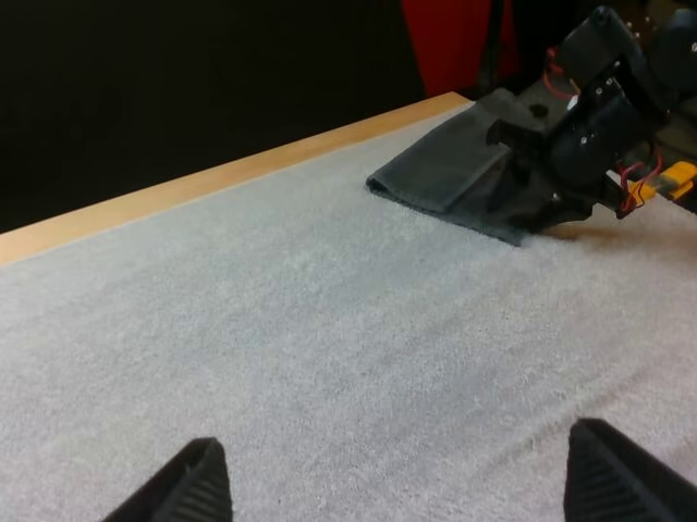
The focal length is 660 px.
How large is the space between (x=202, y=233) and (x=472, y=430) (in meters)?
0.313

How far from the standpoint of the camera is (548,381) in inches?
19.47

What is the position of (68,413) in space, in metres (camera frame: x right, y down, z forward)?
(-0.205, 0.099, 0.468)

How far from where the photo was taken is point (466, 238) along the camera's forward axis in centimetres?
61.8

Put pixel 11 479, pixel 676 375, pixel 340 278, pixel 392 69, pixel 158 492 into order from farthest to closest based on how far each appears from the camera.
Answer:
pixel 392 69, pixel 340 278, pixel 676 375, pixel 11 479, pixel 158 492

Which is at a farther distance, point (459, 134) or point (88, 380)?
point (459, 134)

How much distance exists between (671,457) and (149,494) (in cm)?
44.5

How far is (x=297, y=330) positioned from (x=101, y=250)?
0.673ft

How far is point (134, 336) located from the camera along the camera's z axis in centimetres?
52.3

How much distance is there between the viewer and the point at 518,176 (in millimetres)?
603

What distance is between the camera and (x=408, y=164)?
0.692 meters

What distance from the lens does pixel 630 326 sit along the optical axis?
535mm

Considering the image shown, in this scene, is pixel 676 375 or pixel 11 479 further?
pixel 676 375

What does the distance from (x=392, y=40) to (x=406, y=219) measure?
1.547ft

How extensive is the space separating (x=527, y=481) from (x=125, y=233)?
41.3 centimetres

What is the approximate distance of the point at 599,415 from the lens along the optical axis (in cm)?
47.1

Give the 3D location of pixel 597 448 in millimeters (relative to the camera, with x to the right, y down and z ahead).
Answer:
(32, 24, 91)

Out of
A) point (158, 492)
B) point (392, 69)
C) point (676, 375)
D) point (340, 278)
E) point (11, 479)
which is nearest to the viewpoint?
point (158, 492)

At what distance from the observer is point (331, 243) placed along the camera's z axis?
612 mm

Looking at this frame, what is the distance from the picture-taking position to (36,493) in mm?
423

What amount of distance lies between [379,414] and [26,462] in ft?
0.775

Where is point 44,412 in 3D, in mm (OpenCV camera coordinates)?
(-222, 99, 467)

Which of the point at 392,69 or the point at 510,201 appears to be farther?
the point at 392,69
